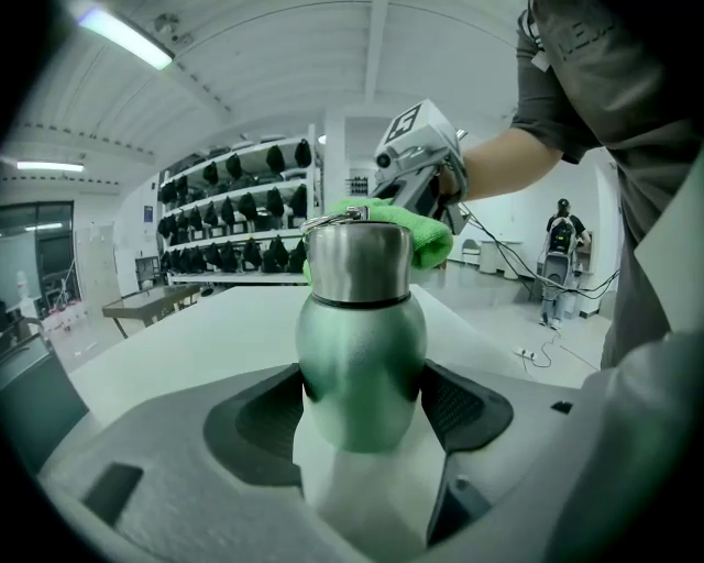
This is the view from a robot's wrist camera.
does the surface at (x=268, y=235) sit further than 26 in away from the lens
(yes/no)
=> yes
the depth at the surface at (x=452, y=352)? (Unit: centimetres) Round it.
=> 19 cm
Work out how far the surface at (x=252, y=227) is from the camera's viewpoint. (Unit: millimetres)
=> 1469 mm
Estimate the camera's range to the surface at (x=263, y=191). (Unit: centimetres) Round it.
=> 125 cm
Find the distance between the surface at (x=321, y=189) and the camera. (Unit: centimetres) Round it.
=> 173 cm
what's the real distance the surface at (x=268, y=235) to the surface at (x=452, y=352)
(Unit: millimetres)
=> 1547 mm
